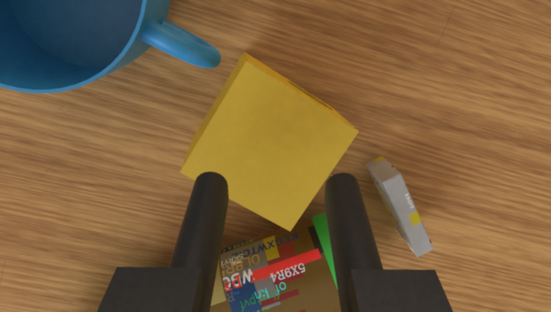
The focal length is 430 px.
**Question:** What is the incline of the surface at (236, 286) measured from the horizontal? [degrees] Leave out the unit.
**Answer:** 44

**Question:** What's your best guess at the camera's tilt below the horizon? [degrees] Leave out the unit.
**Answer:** 72

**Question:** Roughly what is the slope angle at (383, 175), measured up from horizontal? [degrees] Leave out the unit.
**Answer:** 90

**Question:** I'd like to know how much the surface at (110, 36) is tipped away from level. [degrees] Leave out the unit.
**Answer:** 0

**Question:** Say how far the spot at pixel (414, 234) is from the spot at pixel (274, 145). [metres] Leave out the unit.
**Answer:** 0.11

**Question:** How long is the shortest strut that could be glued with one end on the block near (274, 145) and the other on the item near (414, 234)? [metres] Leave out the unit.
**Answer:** 0.04

